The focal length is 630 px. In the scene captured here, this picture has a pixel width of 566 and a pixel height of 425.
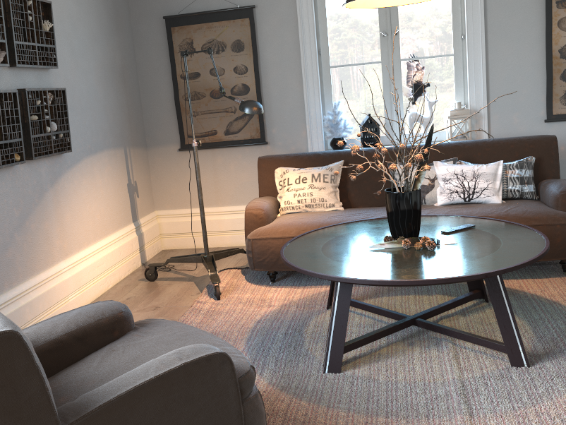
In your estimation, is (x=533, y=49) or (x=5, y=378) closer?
(x=5, y=378)

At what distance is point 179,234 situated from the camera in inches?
219

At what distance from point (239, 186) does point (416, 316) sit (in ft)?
8.40

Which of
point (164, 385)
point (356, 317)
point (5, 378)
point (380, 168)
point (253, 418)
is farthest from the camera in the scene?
point (356, 317)

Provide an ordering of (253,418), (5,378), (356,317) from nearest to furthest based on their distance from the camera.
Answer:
(5,378)
(253,418)
(356,317)

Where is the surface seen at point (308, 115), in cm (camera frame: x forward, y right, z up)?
(518, 21, 80)

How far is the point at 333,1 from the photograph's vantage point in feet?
16.6

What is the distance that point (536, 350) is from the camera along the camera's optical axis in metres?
2.92

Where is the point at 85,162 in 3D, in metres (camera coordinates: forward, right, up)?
(4.36, -1.39, 0.35)

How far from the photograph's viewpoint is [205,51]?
4024 millimetres

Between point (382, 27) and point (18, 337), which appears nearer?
point (18, 337)

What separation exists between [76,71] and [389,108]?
8.05 ft

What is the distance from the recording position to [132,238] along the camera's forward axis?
16.5 ft

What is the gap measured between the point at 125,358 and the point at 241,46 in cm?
353

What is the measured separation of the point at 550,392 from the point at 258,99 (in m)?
3.40

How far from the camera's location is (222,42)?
5.17m

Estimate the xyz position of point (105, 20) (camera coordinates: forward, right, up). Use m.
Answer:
(4.81, -1.38, 1.49)

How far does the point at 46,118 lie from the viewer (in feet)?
12.4

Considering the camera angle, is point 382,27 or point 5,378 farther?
point 382,27

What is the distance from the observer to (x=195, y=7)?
204 inches

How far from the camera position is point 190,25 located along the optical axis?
5.17 meters

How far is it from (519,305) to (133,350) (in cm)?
224

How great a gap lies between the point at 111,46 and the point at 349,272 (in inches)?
123
